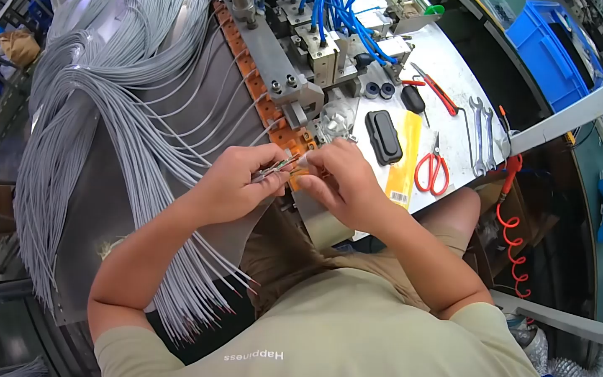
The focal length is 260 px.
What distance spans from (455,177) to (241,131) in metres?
0.437

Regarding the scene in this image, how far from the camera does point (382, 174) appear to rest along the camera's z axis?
18.74 inches

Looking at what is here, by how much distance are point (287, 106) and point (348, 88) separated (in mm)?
225

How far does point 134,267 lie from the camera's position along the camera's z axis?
26.4 cm

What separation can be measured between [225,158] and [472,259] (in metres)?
0.965

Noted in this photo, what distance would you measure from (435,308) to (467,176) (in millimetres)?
303

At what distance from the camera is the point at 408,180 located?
0.479m

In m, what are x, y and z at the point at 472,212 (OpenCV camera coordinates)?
(0.451, 0.062, 0.569)

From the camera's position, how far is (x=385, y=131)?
0.464 m

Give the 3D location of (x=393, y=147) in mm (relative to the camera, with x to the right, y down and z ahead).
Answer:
(172, -77, 459)

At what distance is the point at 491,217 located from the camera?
898 millimetres

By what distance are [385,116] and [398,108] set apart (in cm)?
5.9

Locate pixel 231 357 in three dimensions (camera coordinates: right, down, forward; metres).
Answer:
(-0.069, 0.173, 0.215)

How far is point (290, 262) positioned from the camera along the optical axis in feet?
1.784

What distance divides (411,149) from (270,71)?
1.082ft

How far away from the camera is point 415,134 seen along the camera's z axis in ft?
1.602

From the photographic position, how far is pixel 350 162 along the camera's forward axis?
0.951ft

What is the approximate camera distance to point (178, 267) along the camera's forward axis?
13.37 inches
